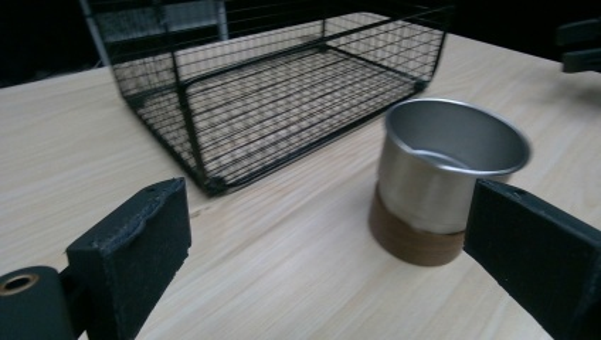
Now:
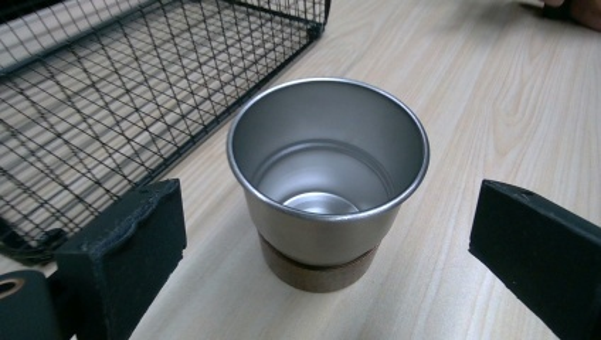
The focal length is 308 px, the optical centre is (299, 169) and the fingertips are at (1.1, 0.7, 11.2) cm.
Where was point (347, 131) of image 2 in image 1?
[457, 145]
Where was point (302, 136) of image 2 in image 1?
[420, 145]
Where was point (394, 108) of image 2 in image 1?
[501, 127]
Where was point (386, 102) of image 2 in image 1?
[494, 123]
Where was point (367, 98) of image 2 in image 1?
[479, 119]
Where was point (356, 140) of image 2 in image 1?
[463, 153]
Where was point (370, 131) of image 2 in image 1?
[476, 146]
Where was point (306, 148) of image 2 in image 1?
[421, 154]
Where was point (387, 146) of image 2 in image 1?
[490, 157]
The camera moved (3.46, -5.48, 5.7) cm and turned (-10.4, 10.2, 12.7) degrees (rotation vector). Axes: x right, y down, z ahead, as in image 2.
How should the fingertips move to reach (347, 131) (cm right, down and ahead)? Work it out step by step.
In image 1: (457, 145)
Lens distortion: small
Corrected for the turn = (457, 145) rotated by (10.4, -10.2, -12.7) degrees = (383, 64)
Parallax in y = 64 - 131 = -67 px
Pixels from centre = 64 - 169 = -105 px
Depth = (focal length * move down - pixels from centre * move ahead) / parallax = (308 * (-5.48) - (-105) * 5.7) / (-67) = (-1687.84 - (-598.5)) / (-67) = -1089.34 / (-67) = 16.3 cm
Right of the camera = (x - centre x) * depth / focal length = (347 - 299) * 16.3 / 308 = 2.5 cm
Down from the camera = (y - centre y) * depth / focal length = (131 - 169) * 16.3 / 308 = -2.0 cm
From the fingertips = (right, down, depth) - fingertips = (2.5, -2.0, 16.3) - (1.1, 0.7, 11.2) = (1.4, -2.7, 5.1) cm
Would the fingertips close on that exact spot? no
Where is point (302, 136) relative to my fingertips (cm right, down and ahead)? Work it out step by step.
In image 1: (420, 145)
Lens distortion: small
Corrected for the turn = (420, 145) rotated by (10.4, -10.2, -12.7) degrees = (350, 70)
Parallax in y = 70 - 136 = -66 px
Pixels from centre = 70 - 169 = -99 px
Depth = (focal length * move down - pixels from centre * move ahead) / parallax = (308 * (-5.48) - (-99) * 5.7) / (-66) = (-1687.84 - (-564.3)) / (-66) = -1123.54 / (-66) = 17.0 cm
Right of the camera = (x - centre x) * depth / focal length = (302 - 299) * 17.0 / 308 = 0.2 cm
Down from the camera = (y - centre y) * depth / focal length = (136 - 169) * 17.0 / 308 = -1.8 cm
From the fingertips = (right, down, depth) - fingertips = (0.2, -1.8, 17.0) - (1.1, 0.7, 11.2) = (-0.9, -2.5, 5.8) cm
Would the fingertips close on that exact spot? no
